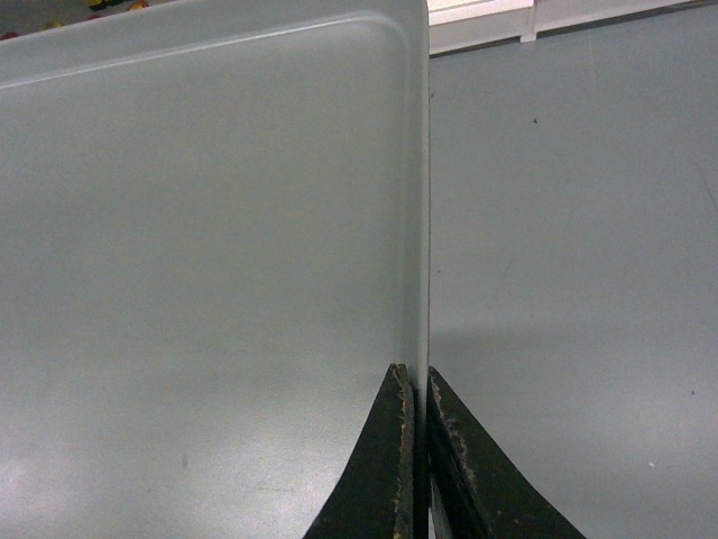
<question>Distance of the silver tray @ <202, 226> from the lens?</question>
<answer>roughly 143 mm</answer>
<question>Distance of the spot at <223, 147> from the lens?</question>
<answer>roughly 157 mm</answer>
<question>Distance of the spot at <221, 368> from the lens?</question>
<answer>roughly 120 mm</answer>
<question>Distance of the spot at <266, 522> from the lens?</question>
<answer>roughly 102 mm</answer>
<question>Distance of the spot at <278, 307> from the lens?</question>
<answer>roughly 124 mm</answer>
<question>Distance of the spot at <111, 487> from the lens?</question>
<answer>roughly 114 mm</answer>
